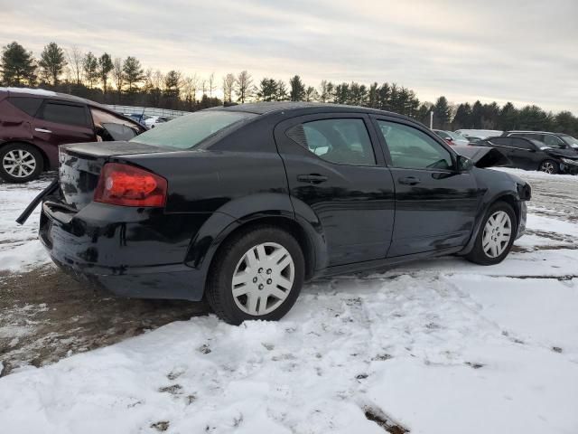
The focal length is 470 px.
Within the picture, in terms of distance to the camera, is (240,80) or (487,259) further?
(240,80)

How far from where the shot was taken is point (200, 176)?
2.79m

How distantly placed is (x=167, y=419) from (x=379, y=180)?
7.43 feet

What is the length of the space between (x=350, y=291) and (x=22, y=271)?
108 inches

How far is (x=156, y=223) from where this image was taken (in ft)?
8.77

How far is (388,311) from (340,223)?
73 cm

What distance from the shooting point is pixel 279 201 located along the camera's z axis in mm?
3061

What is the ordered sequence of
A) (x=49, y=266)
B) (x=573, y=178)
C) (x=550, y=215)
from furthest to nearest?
(x=573, y=178) → (x=550, y=215) → (x=49, y=266)

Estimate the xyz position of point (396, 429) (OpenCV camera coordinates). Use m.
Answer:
(0.49, 0.98, 2.19)

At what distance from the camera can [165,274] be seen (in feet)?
9.08

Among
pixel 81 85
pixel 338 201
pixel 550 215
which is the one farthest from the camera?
pixel 81 85

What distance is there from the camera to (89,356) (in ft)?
8.64

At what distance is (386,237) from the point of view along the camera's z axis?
12.2 ft

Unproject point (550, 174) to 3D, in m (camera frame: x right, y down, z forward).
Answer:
(9.23, -1.52, 16.77)

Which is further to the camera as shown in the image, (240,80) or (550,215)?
(240,80)

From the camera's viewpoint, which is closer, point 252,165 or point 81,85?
point 252,165

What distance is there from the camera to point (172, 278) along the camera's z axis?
2.79 metres

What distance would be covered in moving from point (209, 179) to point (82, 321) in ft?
4.25

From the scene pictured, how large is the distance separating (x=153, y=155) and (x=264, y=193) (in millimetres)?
708

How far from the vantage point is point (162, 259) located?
108 inches

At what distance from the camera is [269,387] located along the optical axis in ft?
7.98

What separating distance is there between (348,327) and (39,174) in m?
6.93

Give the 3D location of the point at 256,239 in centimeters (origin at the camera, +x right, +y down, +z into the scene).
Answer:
(-20, 14, 298)
